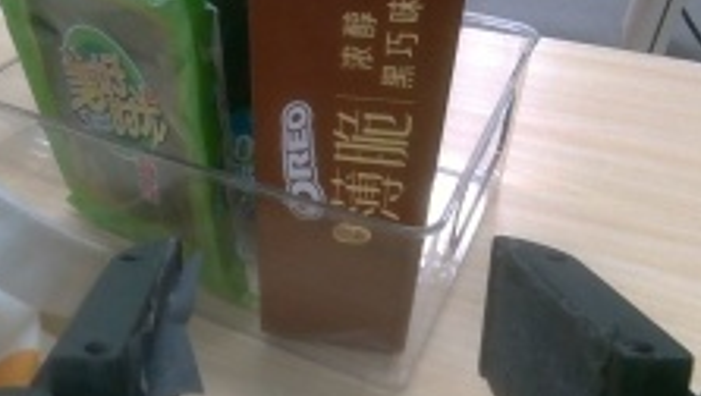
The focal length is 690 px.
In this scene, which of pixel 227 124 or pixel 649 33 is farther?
pixel 649 33

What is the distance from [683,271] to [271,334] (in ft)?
0.601

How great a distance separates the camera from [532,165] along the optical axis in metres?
0.371

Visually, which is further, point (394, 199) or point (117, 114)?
point (117, 114)

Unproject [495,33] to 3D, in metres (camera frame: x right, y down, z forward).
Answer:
(0.067, -0.077, 0.338)

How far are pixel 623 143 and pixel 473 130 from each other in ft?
0.283

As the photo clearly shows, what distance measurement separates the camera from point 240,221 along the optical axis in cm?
22.9

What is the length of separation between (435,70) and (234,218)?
3.38 inches

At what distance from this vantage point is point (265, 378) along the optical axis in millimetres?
249

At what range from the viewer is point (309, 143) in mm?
200

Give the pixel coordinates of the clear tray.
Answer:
[463, 190]

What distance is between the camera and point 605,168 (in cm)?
37.2

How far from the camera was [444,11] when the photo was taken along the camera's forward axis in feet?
0.570

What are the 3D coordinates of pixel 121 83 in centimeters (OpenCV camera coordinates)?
(-7.6, -3.8, 22.2)

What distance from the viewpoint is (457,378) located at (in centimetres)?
25.6

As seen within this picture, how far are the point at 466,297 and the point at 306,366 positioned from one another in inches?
3.02

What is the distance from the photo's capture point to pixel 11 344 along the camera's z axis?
218 millimetres

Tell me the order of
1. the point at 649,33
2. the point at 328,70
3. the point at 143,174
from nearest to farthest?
1. the point at 328,70
2. the point at 143,174
3. the point at 649,33
